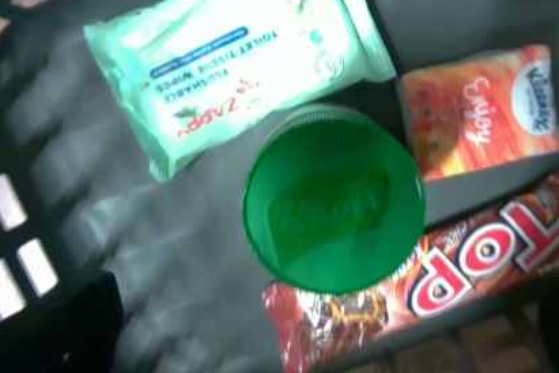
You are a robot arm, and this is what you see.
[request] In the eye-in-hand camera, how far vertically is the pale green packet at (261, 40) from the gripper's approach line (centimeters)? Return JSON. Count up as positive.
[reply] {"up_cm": 2.4}
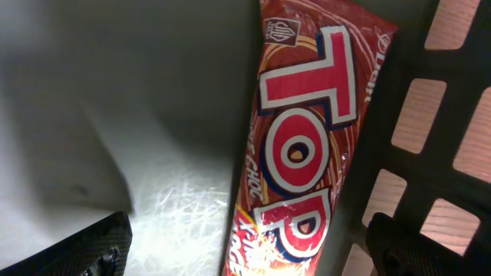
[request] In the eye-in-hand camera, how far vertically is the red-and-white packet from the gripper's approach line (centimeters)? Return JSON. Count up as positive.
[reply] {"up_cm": 6.5}
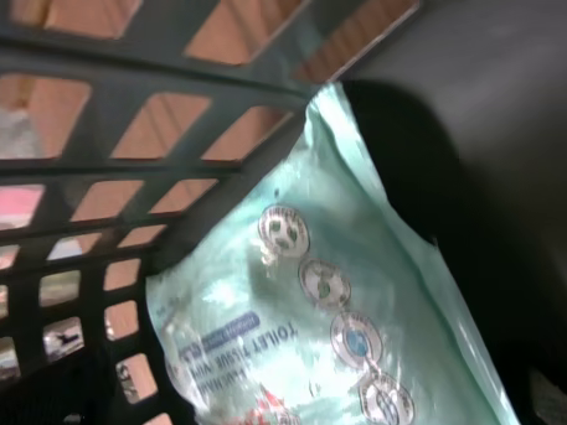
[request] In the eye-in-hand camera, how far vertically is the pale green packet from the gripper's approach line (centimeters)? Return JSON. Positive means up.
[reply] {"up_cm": 0.5}
